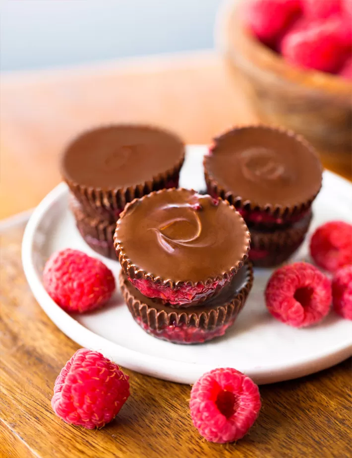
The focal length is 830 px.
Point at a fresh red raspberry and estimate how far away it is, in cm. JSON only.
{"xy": [89, 390], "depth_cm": 24.5}
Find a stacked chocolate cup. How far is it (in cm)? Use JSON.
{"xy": [182, 264], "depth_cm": 25.6}
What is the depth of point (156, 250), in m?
0.260
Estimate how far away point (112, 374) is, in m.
0.250
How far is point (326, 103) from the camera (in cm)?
34.9
